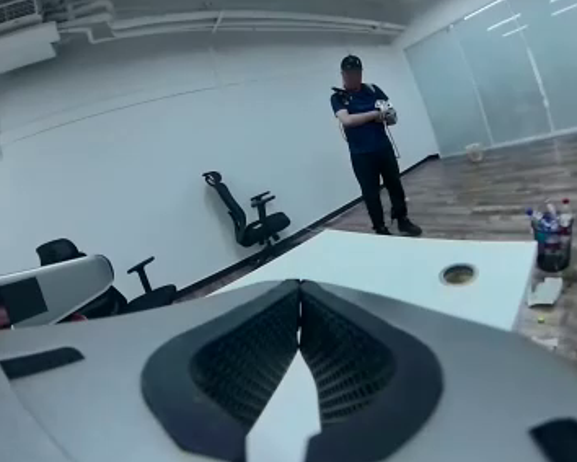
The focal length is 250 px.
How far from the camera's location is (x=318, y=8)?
2.59 m

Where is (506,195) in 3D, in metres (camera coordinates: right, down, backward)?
(1.997, -0.208, -1.797)

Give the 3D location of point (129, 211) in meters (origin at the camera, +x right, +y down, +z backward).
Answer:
(-1.567, -0.123, -2.229)

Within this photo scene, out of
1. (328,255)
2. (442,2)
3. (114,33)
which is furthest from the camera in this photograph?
(442,2)

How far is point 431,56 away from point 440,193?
2.78 m

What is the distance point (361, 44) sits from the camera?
3287 millimetres

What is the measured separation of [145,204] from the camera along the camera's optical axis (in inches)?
90.13

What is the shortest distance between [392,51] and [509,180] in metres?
3.39

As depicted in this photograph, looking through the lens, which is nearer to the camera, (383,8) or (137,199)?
(137,199)

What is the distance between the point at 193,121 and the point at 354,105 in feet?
5.68

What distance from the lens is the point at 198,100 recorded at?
236.7 cm

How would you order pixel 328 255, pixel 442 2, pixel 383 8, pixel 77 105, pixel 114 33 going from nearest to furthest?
1. pixel 328 255
2. pixel 114 33
3. pixel 77 105
4. pixel 442 2
5. pixel 383 8

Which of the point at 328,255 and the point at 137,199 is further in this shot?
the point at 137,199

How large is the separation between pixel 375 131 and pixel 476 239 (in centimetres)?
112.3

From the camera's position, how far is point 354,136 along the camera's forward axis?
1814mm

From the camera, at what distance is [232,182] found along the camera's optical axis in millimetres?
2641

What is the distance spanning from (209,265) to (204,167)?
1.04 m

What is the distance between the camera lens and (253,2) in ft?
7.20

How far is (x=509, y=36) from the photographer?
202.9 cm

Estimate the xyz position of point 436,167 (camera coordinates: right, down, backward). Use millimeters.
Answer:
(2433, -940, -3547)

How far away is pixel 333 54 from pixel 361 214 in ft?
8.18

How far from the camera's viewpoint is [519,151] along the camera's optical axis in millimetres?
2515
